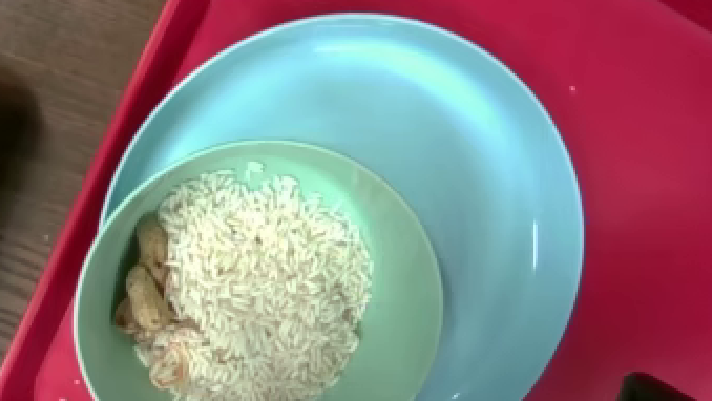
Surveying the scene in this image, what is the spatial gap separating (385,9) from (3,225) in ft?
0.543

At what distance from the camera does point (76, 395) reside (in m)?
0.263

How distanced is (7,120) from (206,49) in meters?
0.077

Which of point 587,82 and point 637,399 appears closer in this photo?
point 637,399

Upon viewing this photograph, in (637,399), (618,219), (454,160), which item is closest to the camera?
(637,399)

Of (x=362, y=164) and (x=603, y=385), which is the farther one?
(x=603, y=385)

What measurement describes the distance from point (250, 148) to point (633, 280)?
0.180 meters

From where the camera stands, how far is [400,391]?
9.79 inches

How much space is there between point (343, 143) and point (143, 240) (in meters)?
0.083

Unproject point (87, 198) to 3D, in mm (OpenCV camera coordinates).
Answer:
(-95, -1, 232)

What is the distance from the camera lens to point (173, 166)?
0.226 meters

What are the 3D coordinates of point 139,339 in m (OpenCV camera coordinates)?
(-0.078, 0.050, 0.241)

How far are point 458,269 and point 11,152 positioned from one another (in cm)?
18.1

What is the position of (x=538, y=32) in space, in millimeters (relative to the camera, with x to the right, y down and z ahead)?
(71, -67, 276)

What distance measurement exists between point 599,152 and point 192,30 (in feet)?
0.569

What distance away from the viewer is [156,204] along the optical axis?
24.1 centimetres

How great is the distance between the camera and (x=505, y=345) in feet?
0.960

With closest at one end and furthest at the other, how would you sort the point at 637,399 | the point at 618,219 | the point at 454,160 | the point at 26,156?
the point at 637,399
the point at 26,156
the point at 454,160
the point at 618,219

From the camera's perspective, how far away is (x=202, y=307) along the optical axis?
0.805 ft

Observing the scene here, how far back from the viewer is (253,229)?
0.250 meters

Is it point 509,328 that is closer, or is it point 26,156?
point 26,156

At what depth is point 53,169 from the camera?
24.3cm

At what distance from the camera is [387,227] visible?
0.861 ft
